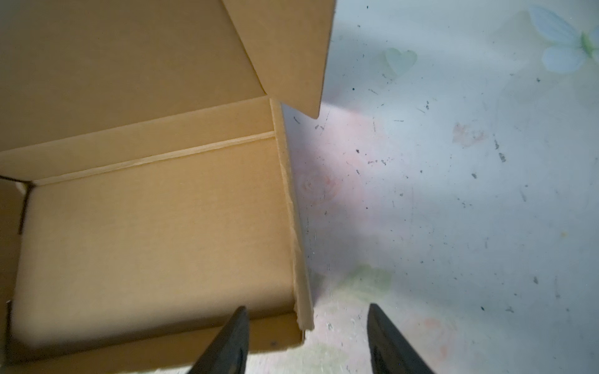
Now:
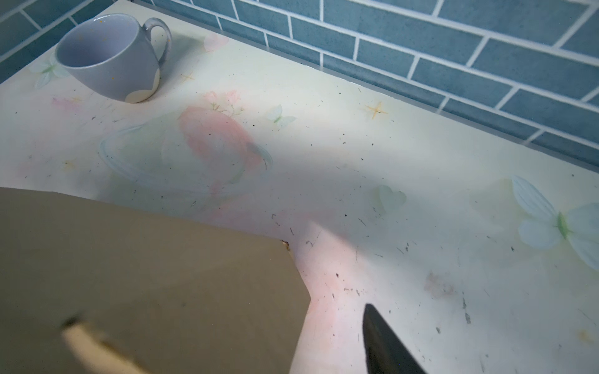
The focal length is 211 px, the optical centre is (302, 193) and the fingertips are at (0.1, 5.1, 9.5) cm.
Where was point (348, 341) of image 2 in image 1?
[384, 209]
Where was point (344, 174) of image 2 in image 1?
[342, 46]
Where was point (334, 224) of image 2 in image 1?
[343, 101]
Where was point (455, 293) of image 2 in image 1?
[486, 137]
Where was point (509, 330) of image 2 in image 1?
[546, 157]
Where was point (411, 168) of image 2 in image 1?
[417, 23]
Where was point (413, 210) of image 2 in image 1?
[427, 67]
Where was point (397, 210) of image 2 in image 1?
[410, 70]
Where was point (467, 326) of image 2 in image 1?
[503, 164]
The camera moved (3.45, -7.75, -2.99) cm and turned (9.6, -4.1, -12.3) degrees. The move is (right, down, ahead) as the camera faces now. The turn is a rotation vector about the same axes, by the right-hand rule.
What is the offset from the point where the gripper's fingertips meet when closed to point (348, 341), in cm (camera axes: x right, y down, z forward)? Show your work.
In image 1: (384, 209)
Lens distortion: small, but non-square pixels can throw off triangulation
Depth by eye ≈ 21.4 cm
Right of the camera ≈ 4.7 cm
Down from the camera ≈ 14.0 cm
Offset = (right, down, depth) - fingertips = (4.7, 14.0, 21.4) - (0.1, 5.1, 9.5) = (4.6, 8.9, 11.9) cm
Is that point where the fingertips would close? no
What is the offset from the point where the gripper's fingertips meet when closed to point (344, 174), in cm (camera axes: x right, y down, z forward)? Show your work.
In image 1: (342, 46)
Lens distortion: small, but non-square pixels can throw off triangulation
Depth by eye ≈ 29.3 cm
Right of the camera ≈ 5.9 cm
Down from the camera ≈ -2.5 cm
Offset = (right, down, depth) - fingertips = (5.9, -2.5, 29.3) - (0.1, 5.1, 9.5) = (5.8, -7.6, 19.8) cm
Is that point where the fingertips would close? no
